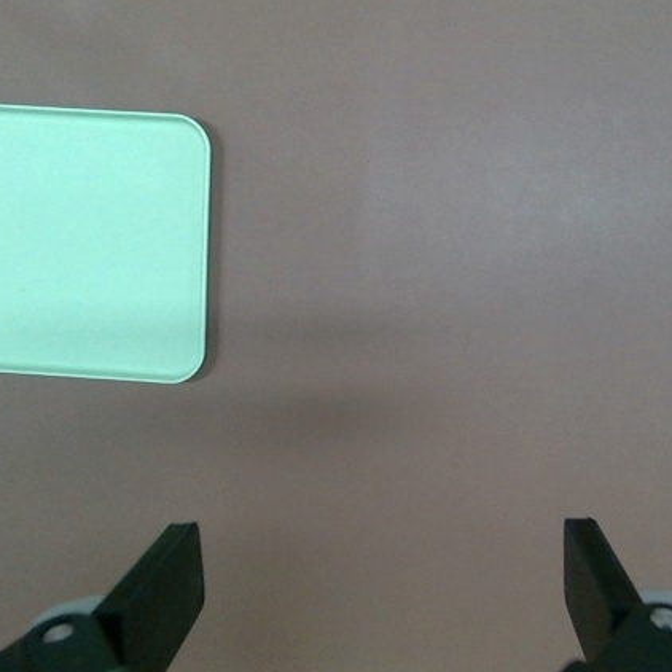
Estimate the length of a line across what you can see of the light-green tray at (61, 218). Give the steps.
Real size ~ 26.6 cm
Edge pixels: (49, 374), (64, 108)
Size in pixels = sqrt((64 - 49)**2 + (374 - 108)**2) = 266 px
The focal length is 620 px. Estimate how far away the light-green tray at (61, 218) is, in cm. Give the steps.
Depth = focal length * real size / size in pixels = 620 * 26.6 / 266 = 62.0 cm
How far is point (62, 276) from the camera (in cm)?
61.5
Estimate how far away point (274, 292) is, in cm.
61.5
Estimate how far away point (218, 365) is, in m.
0.623
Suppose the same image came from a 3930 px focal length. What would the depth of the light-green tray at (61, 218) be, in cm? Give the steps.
Depth = focal length * real size / size in pixels = 3930 * 26.6 / 266 = 393.0 cm
